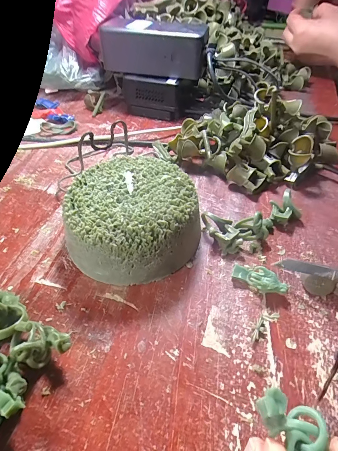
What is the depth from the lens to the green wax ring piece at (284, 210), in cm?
24.6
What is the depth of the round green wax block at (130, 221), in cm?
21.9
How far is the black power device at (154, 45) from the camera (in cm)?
33.8
